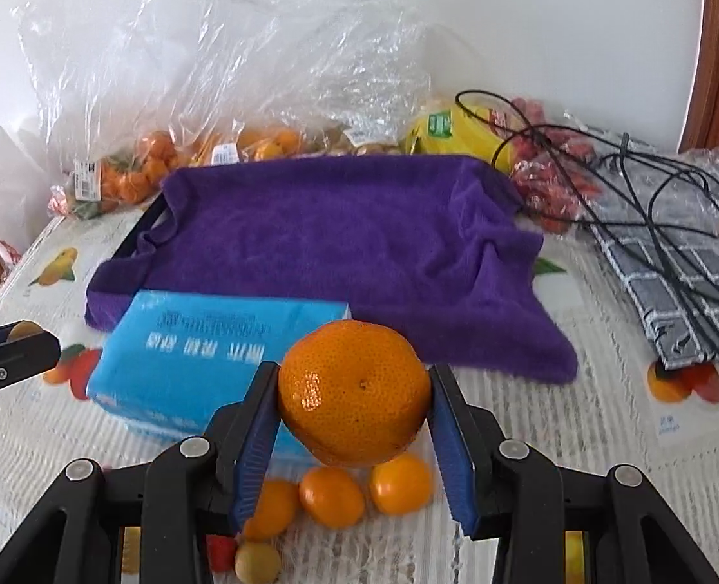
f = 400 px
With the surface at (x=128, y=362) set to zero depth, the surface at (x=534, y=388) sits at 1.2 inches.
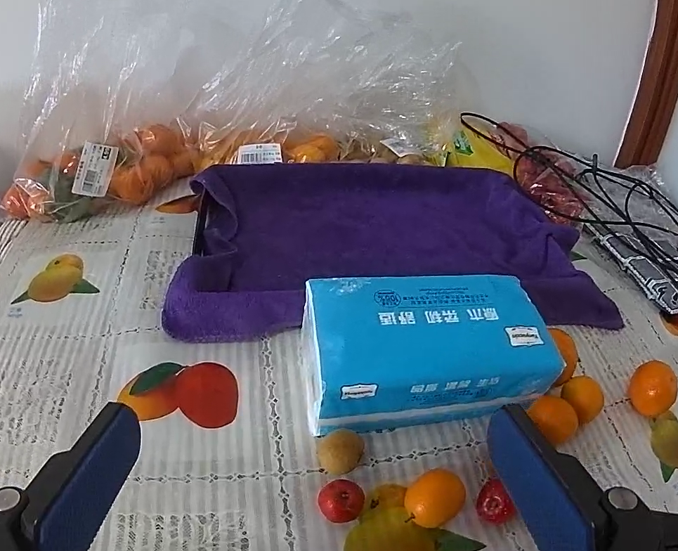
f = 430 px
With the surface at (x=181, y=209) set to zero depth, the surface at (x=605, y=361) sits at -4.4 inches.
